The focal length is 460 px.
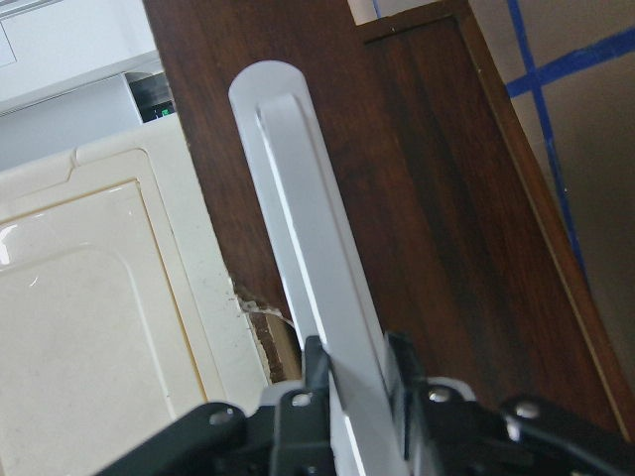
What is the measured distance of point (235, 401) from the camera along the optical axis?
0.285 m

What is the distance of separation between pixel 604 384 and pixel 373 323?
0.216 m

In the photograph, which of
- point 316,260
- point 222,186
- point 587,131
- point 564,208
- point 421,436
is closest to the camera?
point 421,436

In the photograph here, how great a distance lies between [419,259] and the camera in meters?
0.189

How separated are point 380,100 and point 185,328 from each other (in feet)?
0.616

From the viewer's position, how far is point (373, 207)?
0.186 meters

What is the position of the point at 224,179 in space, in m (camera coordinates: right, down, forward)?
(-0.039, -0.022, 0.180)

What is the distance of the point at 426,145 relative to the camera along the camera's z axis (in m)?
0.297

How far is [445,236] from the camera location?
290 mm

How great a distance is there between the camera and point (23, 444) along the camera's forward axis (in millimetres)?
280

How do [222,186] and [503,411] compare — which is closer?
[503,411]

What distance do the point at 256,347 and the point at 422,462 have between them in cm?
19.8

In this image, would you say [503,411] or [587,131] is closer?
[503,411]

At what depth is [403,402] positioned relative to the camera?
12.0cm

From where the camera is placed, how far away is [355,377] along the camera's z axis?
0.459 ft

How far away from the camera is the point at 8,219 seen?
0.943ft

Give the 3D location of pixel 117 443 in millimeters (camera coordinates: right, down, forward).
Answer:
(-127, 127, 283)

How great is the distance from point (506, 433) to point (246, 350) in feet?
0.678

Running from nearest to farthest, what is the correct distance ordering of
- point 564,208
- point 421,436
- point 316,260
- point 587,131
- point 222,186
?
point 421,436 → point 316,260 → point 222,186 → point 587,131 → point 564,208

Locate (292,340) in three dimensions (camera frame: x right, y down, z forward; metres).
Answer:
(-0.020, 0.064, 0.283)

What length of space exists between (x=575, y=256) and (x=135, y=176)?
285mm

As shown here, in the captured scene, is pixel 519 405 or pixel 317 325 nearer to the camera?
pixel 519 405
